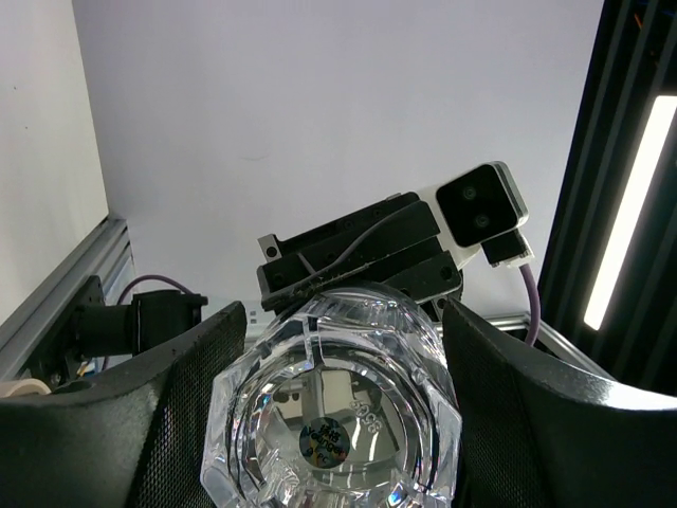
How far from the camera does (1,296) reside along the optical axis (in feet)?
1.197

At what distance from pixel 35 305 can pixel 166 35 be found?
46.4cm

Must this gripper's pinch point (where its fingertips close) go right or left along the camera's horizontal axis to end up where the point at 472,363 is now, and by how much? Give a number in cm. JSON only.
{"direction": "right", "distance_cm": 3.4}

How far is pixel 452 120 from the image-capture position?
0.815 meters

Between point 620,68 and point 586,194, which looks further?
point 586,194

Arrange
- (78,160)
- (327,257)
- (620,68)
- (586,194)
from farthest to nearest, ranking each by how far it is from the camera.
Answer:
(586,194)
(620,68)
(78,160)
(327,257)

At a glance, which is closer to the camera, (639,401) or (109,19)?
(639,401)

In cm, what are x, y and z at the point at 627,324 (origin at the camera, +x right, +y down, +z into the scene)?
(145.3, 35.2, 210.3)

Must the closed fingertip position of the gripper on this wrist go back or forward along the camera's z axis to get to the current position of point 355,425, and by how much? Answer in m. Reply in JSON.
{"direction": "back", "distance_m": 0.034}

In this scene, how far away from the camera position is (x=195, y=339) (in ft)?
0.351

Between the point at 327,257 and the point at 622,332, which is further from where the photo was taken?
the point at 622,332

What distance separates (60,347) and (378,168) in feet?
1.960

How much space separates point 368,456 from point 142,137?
73.8cm

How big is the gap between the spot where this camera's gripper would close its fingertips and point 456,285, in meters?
0.101

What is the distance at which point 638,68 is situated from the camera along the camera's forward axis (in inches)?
72.79

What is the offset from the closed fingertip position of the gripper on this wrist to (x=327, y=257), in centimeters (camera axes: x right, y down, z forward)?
(-0.7, -1.8, 5.7)

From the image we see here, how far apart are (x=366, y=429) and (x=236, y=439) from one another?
0.115 feet

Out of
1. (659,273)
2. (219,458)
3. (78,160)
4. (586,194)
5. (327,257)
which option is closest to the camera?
(219,458)

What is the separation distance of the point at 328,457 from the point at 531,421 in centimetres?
6.3

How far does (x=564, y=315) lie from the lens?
2448mm

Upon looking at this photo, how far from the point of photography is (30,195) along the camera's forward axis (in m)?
0.423

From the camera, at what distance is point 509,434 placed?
8.0 cm

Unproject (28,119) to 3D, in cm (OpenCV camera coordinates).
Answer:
(-32.8, -14.2, 42.5)

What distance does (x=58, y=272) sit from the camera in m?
0.489

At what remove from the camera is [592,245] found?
222.0 cm

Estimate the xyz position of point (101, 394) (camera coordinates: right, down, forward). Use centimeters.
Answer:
(-4.3, 2.5, 7.3)

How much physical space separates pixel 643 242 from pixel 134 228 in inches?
83.84
